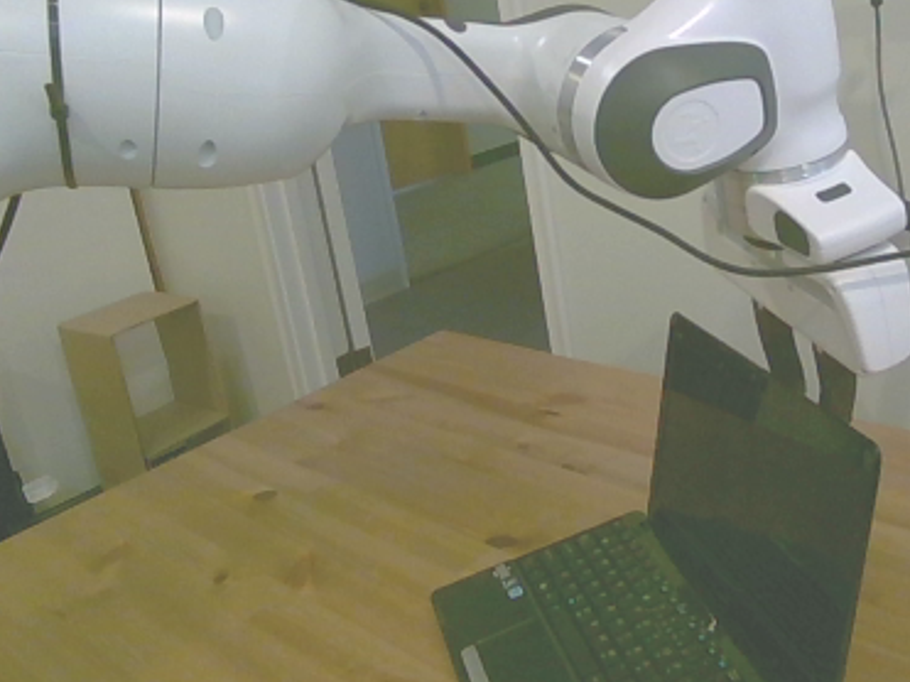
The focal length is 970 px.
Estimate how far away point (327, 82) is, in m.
0.438
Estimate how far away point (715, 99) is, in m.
0.515
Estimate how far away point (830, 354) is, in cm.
62.4
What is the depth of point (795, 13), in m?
0.538
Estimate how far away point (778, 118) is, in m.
0.545
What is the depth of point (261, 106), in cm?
41.4
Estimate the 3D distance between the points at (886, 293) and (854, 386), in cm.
11.4
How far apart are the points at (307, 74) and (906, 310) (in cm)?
35.8
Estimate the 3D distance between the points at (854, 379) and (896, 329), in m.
0.089
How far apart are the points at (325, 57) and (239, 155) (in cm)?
5.8
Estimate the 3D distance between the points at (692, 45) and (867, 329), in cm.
19.3
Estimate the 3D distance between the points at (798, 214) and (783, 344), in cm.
17.2
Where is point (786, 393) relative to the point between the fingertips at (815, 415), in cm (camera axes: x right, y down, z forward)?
-1.8, -1.3, 1.8
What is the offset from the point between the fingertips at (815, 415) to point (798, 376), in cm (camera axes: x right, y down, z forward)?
-0.9, -2.6, 1.7
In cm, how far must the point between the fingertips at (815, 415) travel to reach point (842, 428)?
3.8
